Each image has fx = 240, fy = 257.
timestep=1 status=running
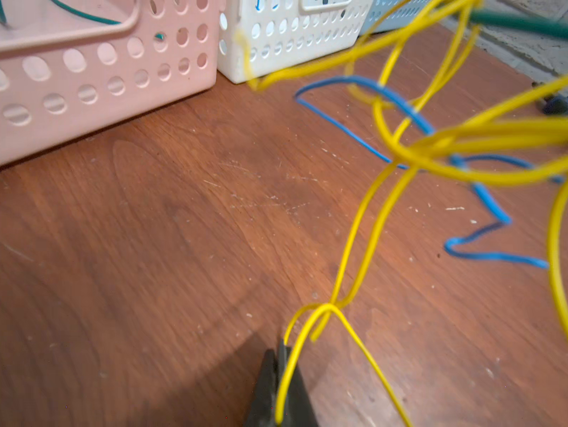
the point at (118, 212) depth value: 117 mm
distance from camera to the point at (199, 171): 142 mm
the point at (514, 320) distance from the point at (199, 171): 202 mm
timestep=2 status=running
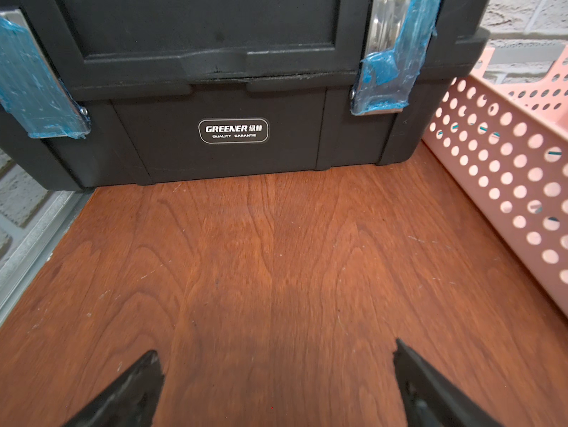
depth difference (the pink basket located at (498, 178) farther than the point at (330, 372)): 52 mm
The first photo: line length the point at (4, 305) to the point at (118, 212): 50 mm
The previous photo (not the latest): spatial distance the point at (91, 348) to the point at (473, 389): 167 mm
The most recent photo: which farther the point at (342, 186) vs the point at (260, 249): the point at (342, 186)
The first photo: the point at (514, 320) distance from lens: 140 mm
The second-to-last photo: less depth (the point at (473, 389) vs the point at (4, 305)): the point at (4, 305)
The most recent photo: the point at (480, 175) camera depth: 216 mm
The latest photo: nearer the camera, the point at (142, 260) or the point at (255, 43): the point at (255, 43)
